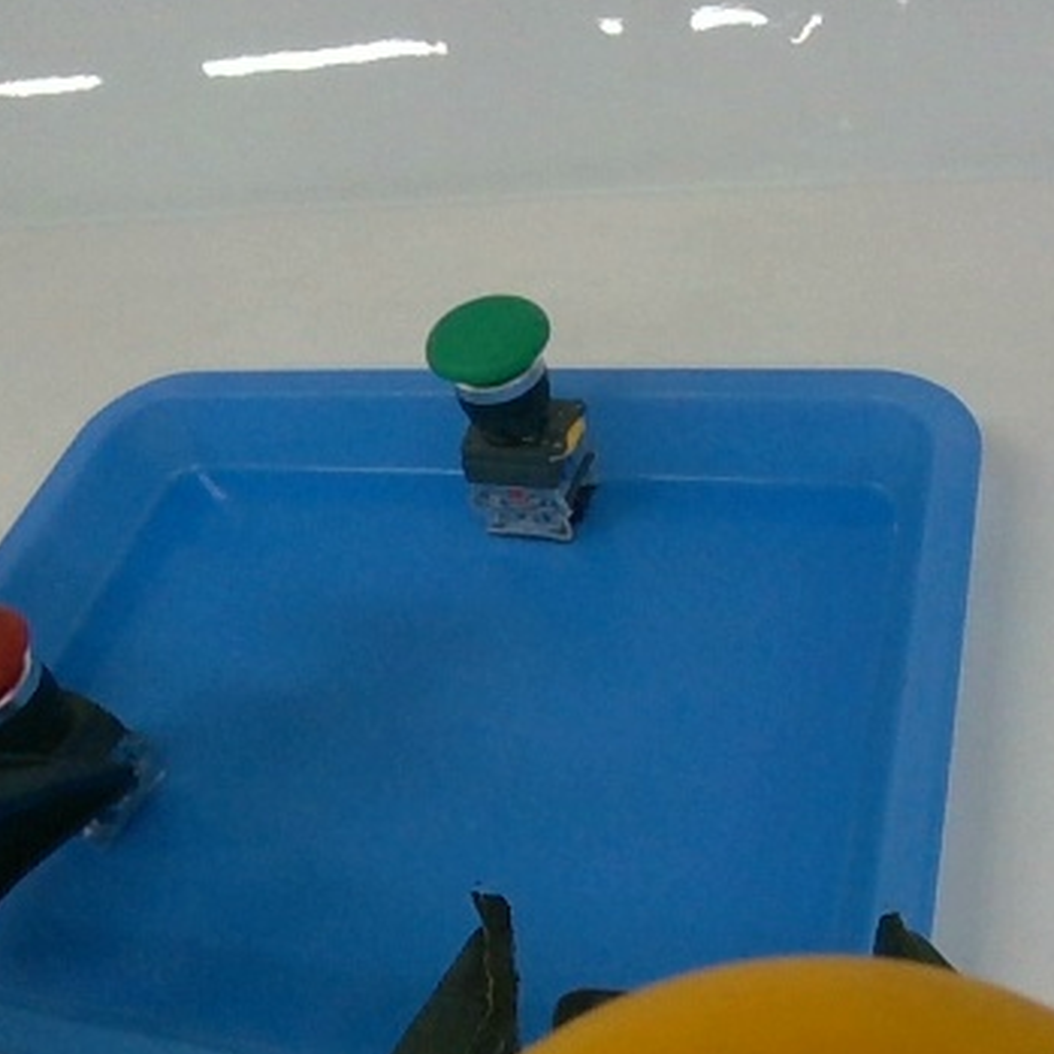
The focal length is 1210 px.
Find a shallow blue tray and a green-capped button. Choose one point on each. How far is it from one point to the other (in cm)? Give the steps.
Shallow blue tray: at (668, 729), depth: about 34.9 cm
Green-capped button: at (487, 342), depth: about 35.4 cm
Difference across the image: about 12.5 cm
Depth difference = 35.4 - 34.9 = 0.5 cm
Distance = sqrt(difference across the image^2 + depth difference^2) = sqrt(12.5^2 + 0.5^2) = 12.5 cm
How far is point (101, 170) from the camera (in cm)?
63.8
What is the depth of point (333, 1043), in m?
0.31
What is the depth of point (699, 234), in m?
0.51
